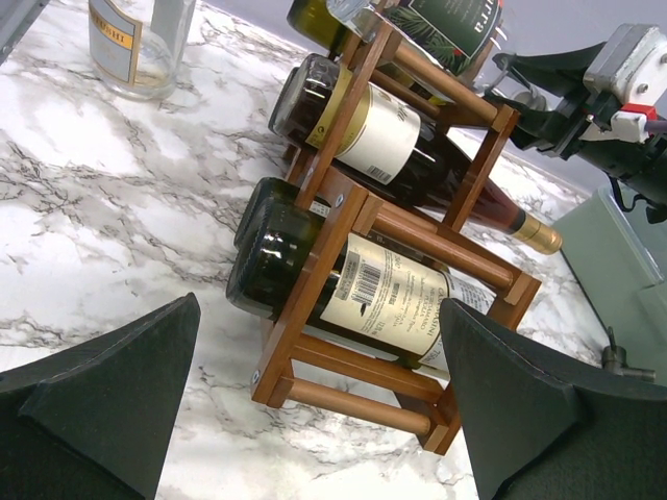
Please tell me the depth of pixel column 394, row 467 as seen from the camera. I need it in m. I'd estimate 0.403 meters.
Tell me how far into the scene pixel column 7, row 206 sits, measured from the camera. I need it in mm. I'd estimate 340 millimeters.
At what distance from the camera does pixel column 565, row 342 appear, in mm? Roughly 617 millimeters from the viewpoint.
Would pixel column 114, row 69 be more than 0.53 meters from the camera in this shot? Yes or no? No.
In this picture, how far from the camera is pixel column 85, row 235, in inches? Its depth is about 14.1 inches.
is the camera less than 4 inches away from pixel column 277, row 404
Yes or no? No.
